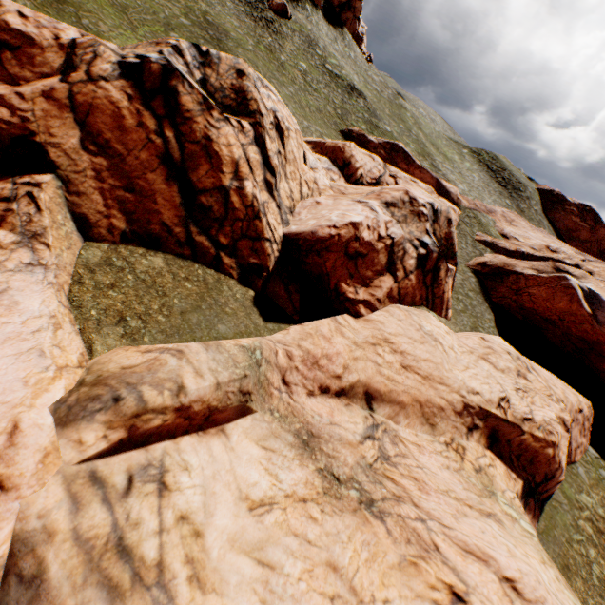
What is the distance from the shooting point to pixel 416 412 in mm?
14416

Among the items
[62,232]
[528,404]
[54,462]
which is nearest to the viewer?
[54,462]

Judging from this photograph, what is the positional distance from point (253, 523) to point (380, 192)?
67.9 feet

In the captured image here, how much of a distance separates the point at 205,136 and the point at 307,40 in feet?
146

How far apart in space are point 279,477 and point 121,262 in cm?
1089

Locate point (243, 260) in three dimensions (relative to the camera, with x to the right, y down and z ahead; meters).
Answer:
(-3.05, -2.21, 15.87)

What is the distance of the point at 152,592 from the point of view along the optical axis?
645 cm

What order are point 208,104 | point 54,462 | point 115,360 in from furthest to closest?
point 208,104
point 115,360
point 54,462

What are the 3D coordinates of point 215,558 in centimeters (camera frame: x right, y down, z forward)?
(-215, 632, 751)

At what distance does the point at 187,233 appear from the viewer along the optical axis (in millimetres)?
14803

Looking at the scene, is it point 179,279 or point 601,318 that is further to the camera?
point 601,318

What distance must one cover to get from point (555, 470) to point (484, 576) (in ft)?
35.5

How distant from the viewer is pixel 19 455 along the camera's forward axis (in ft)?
22.4

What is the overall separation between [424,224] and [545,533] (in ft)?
59.2

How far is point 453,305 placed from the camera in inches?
1027

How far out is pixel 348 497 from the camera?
381 inches

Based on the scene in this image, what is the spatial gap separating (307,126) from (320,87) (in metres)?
13.8

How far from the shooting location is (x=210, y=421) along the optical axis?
10.2 m

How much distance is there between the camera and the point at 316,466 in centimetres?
1044

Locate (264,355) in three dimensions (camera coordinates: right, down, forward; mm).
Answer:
(-1628, 2282, 13180)

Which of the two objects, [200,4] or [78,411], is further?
[200,4]

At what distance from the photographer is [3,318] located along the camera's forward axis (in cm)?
921

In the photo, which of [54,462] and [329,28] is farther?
[329,28]
